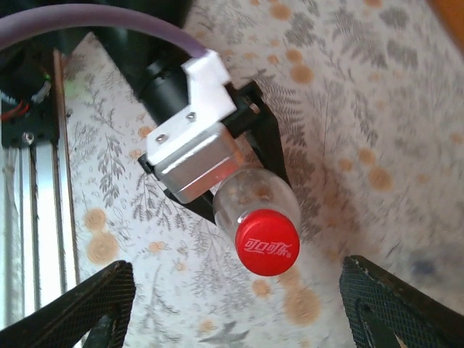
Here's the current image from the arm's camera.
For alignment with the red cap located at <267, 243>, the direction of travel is right.
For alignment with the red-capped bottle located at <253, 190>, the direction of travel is right.
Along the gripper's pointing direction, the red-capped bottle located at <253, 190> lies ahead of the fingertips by 3.3 in.
